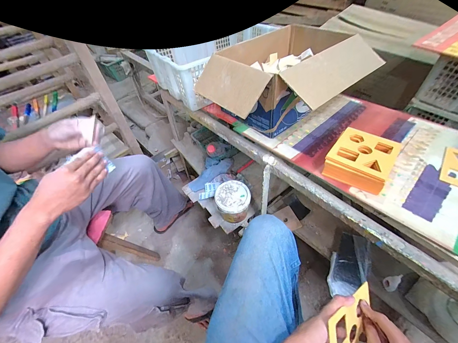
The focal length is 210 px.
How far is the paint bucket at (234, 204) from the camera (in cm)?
78.4
